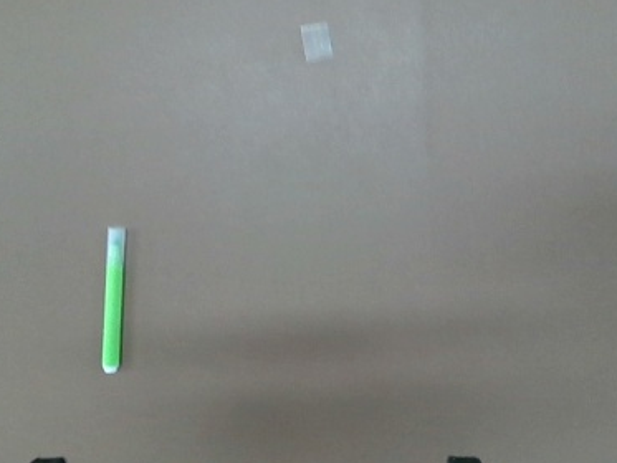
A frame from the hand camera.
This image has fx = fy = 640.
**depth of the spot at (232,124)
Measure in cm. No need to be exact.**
57 cm

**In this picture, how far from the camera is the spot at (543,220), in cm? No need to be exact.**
56 cm

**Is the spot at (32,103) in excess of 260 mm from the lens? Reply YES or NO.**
YES

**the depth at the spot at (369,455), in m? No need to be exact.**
0.59 m

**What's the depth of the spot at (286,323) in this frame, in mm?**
580 mm

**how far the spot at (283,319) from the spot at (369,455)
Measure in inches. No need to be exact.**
6 in

